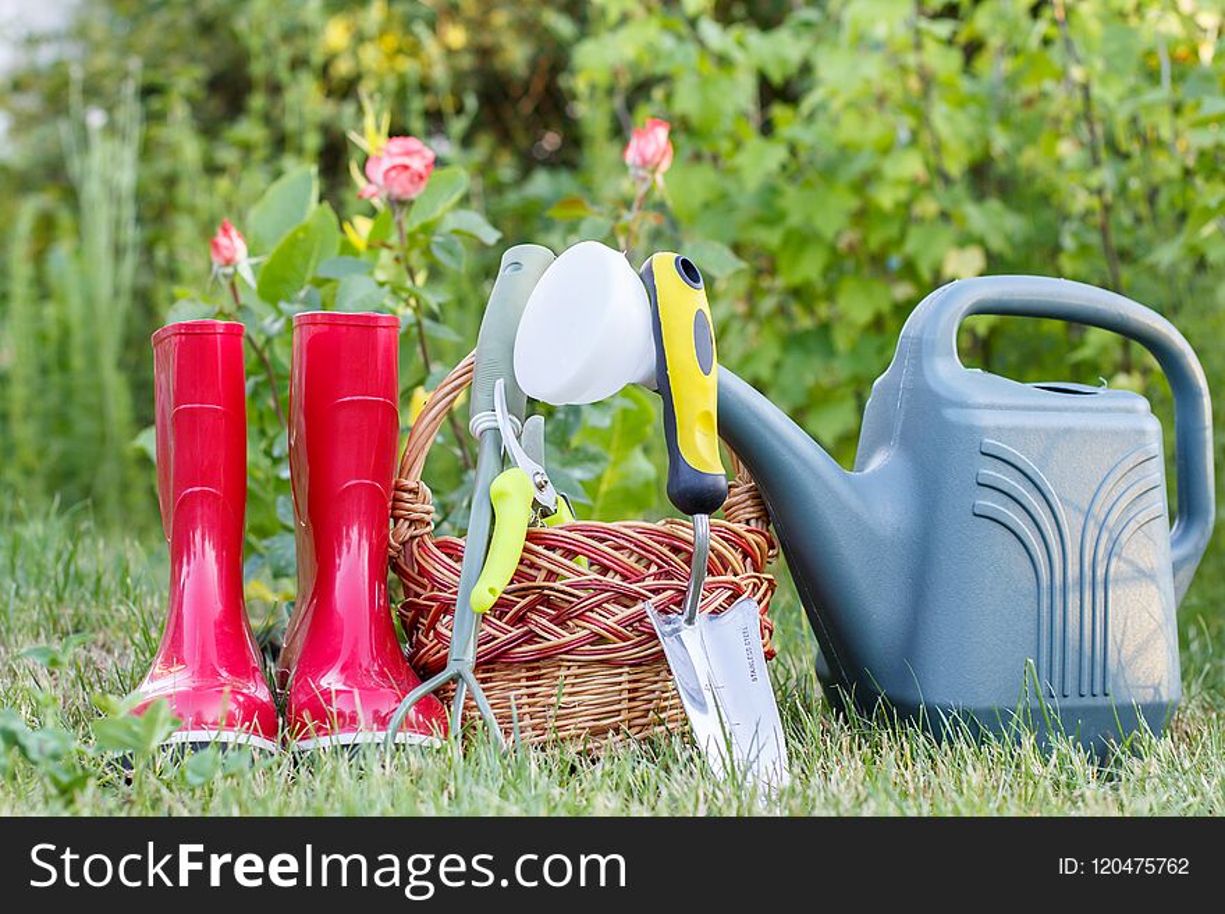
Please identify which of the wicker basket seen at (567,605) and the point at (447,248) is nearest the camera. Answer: The wicker basket seen at (567,605)
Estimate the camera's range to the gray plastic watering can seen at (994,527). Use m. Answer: Around 1.26 m
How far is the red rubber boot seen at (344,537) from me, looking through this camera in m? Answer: Around 1.27 m
